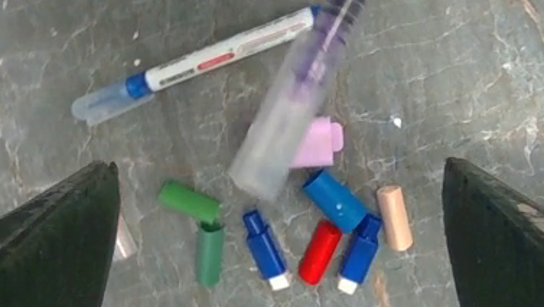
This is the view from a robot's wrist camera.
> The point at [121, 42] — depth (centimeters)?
roughly 30.9 cm
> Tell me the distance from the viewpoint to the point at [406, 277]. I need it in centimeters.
roughly 32.4 cm
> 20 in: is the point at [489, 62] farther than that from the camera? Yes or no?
no
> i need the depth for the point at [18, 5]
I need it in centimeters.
roughly 31.0 cm
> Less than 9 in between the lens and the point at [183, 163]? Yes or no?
no
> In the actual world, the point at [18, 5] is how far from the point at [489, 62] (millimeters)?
roughly 234 mm
